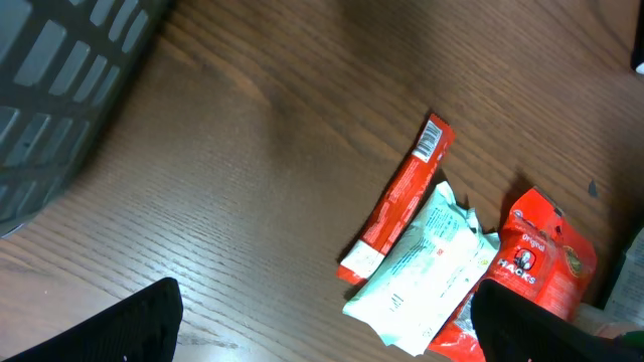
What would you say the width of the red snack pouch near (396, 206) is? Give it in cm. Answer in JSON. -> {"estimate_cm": 2.8}
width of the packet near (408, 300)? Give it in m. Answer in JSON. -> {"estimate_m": 0.072}
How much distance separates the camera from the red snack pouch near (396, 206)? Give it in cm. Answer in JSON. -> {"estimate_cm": 26.8}
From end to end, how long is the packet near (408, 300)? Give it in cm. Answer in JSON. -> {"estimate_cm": 13.1}
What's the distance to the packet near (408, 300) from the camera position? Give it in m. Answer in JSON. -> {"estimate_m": 0.260}
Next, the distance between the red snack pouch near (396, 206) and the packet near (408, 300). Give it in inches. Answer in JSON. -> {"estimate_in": 2.9}
